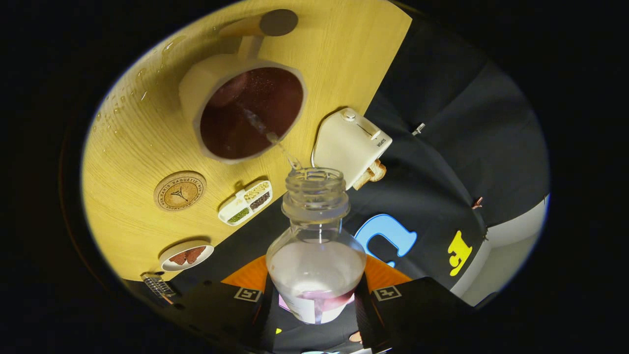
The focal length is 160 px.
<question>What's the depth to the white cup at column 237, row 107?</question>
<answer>152 mm</answer>
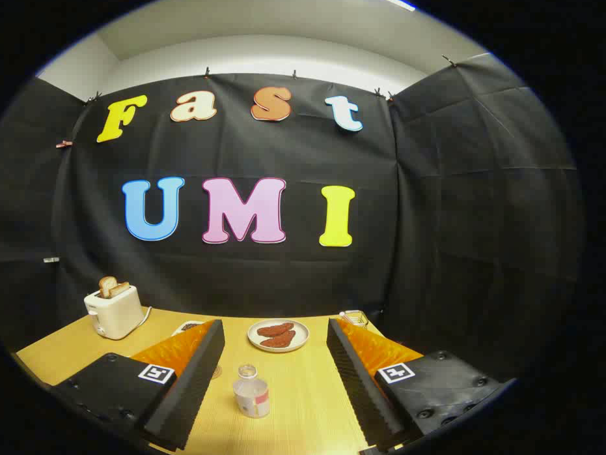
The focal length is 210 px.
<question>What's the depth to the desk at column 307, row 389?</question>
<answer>348 mm</answer>
